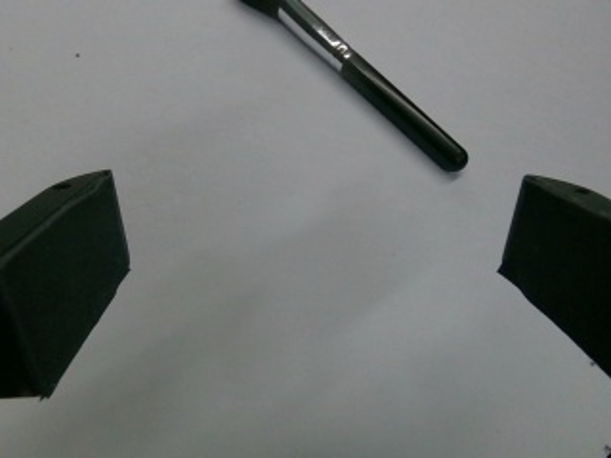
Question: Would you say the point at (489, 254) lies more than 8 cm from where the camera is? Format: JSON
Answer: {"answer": true}

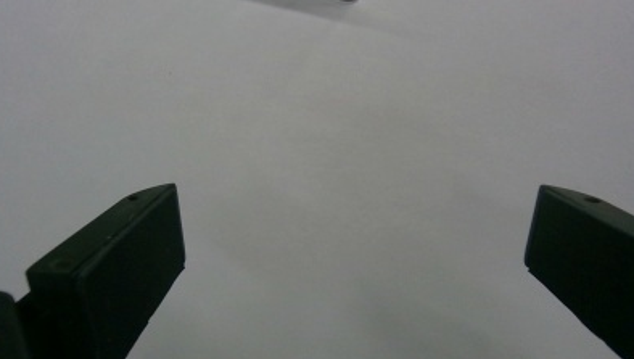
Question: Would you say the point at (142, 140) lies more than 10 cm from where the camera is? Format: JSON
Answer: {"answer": true}

